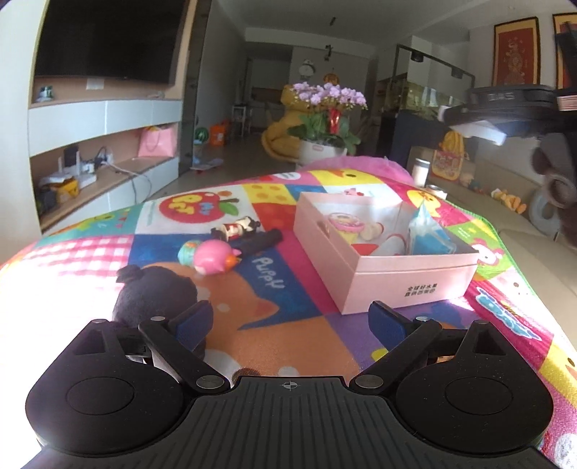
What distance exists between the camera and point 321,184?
0.642 metres

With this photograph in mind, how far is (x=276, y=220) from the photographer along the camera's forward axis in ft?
1.478

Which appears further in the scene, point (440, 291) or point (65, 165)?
point (65, 165)

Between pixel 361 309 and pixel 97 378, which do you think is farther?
pixel 361 309

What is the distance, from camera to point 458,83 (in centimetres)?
221.7

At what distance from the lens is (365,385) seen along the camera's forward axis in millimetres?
60

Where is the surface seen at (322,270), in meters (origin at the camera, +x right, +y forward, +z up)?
(0.039, 0.310, -0.036)

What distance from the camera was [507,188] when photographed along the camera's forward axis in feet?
5.097

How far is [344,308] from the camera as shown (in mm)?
259

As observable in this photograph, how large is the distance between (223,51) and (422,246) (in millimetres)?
4583

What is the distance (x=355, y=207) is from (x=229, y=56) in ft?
15.862

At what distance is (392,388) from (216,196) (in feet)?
1.532

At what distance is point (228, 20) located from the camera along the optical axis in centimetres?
318.8

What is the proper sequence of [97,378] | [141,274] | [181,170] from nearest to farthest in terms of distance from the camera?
[97,378], [141,274], [181,170]

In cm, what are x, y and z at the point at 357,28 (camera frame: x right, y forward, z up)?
(122.4, 362.0, 374.5)

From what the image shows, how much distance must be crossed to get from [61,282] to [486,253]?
0.781 m

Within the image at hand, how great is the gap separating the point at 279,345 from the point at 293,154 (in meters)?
1.801

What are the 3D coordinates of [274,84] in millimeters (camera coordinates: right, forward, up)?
(-325, 5321, 3435)

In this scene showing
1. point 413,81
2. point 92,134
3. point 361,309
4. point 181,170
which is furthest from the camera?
point 413,81

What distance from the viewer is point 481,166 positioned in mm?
1910

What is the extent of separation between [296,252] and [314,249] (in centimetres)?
4.1

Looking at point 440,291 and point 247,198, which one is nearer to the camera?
point 440,291

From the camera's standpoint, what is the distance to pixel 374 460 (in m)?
0.036
